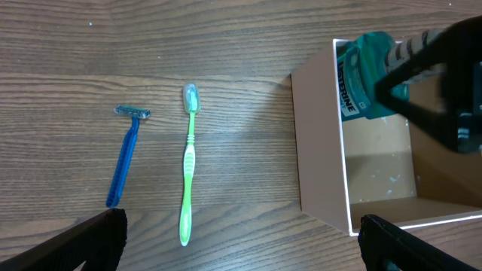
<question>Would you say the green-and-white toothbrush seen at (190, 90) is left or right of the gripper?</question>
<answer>left</answer>
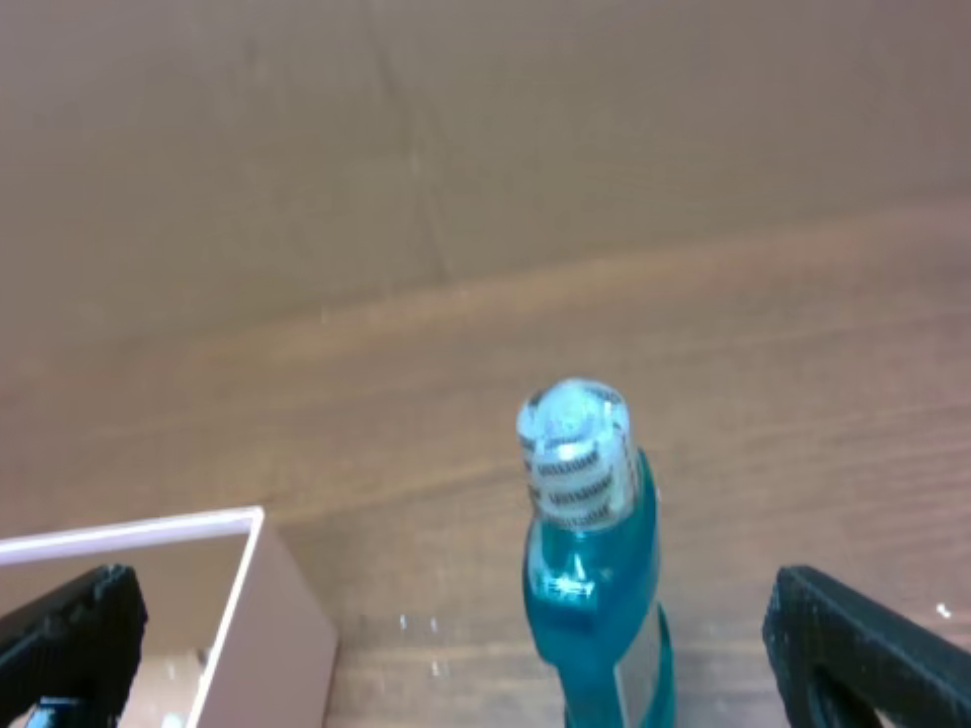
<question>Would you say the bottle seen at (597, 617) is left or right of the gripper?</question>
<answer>right</answer>
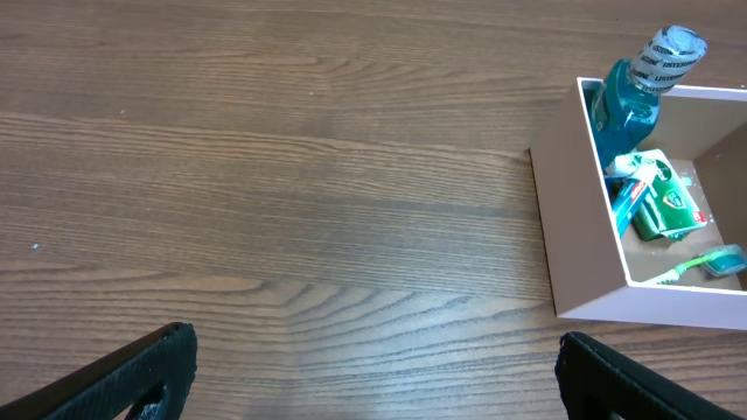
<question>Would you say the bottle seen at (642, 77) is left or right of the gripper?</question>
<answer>right</answer>
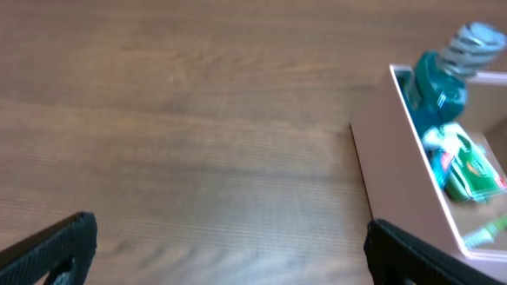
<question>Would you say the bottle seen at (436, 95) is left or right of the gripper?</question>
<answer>right</answer>
